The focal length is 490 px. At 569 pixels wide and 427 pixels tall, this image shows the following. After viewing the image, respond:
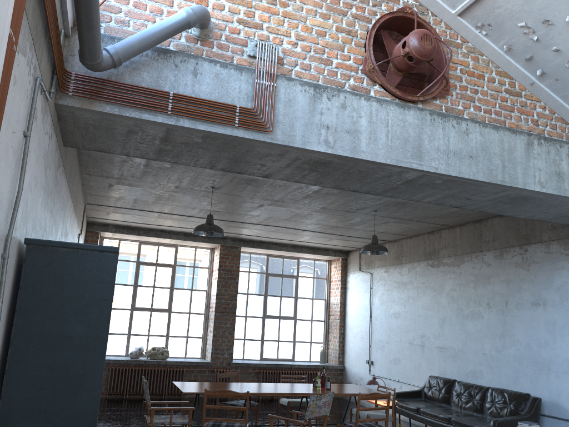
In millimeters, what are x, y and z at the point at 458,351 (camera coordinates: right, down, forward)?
(3206, 2531, 9068)

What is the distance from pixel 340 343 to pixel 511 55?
9.42 metres

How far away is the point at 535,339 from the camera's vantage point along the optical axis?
296 inches

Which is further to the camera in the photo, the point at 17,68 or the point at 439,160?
the point at 439,160

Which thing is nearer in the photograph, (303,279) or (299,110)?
(299,110)

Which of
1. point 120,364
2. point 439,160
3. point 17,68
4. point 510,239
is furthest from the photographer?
point 120,364

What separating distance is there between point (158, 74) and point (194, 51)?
18.0 inches

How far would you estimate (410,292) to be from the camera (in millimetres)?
10718

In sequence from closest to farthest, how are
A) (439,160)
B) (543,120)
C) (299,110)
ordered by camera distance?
(299,110)
(439,160)
(543,120)

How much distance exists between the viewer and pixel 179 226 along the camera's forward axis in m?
11.3

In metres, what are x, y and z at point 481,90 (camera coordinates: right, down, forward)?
(2.21, -1.37, 5.52)

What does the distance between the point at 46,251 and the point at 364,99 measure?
3154 millimetres

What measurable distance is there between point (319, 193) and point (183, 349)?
6815 mm

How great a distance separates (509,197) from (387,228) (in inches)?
181

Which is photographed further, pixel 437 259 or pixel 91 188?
pixel 437 259

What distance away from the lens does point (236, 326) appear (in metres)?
13.1

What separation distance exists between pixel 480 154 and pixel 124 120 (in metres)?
3.58

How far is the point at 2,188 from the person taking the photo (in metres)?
2.45

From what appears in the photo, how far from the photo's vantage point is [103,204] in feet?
31.4

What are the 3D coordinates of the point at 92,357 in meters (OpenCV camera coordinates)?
(-1.20, 0.90, 3.09)

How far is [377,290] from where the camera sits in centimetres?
1200

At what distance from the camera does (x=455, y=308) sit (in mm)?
9303

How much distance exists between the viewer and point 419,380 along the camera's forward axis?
32.9 feet
